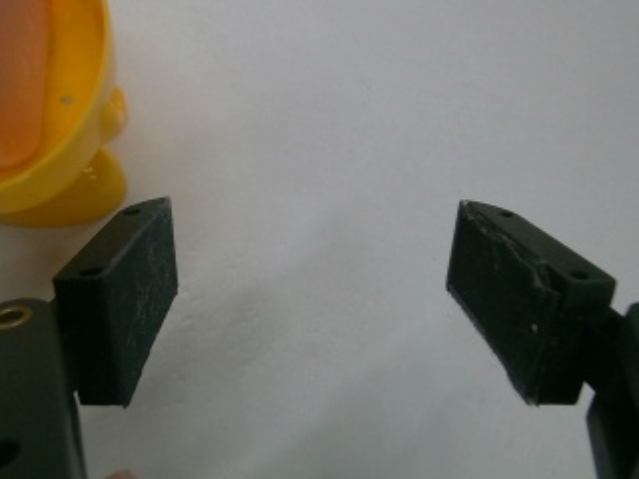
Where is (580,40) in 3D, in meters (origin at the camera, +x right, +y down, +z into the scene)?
(0.151, -0.116, 0.263)

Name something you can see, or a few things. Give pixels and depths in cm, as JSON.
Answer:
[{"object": "yellow dish", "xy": [52, 170], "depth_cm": 9.0}]

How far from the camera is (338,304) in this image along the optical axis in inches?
5.79

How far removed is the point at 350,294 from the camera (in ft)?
0.492

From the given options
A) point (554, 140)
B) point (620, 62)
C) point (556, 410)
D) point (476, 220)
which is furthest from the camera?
point (620, 62)

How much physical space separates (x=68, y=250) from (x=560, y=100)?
0.238 metres

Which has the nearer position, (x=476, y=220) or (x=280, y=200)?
(x=476, y=220)

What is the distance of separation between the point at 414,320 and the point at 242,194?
0.247 feet

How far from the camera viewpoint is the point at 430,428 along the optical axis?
0.443 feet

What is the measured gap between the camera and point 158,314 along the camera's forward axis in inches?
3.76

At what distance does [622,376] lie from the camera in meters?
0.070

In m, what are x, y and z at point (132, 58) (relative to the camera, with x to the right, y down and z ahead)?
(-0.079, -0.077, 0.177)

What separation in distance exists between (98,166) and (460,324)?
0.130 m

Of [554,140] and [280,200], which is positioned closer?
[280,200]

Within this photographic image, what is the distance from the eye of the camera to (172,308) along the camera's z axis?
13.2cm

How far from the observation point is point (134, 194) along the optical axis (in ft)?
0.486

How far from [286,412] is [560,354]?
7.7cm

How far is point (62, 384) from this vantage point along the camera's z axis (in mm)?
56
